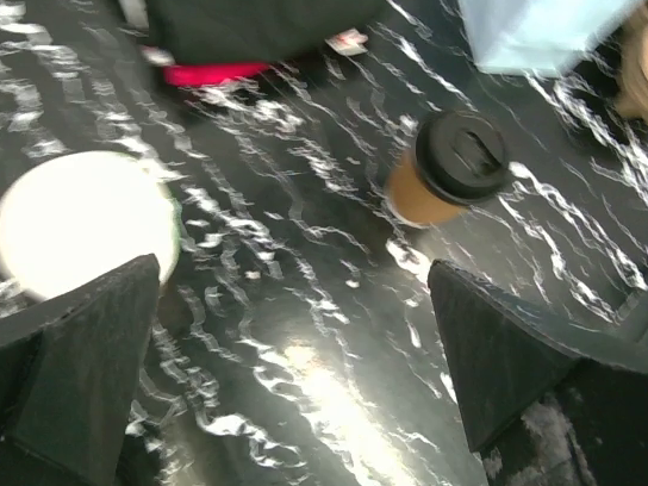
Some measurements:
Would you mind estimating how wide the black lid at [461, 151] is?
7.4 cm.
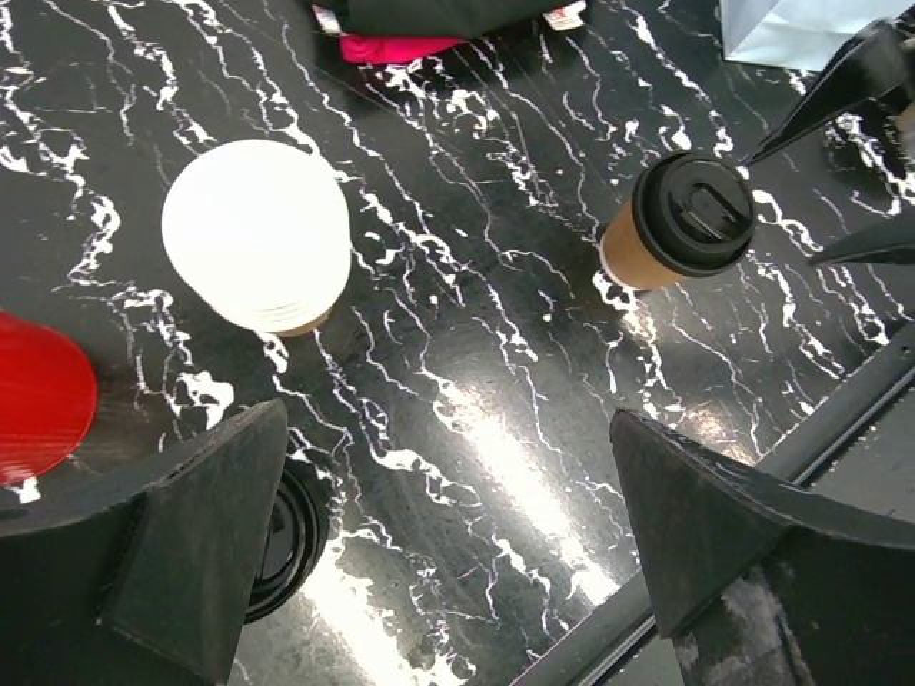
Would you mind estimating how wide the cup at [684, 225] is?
10.7 cm.
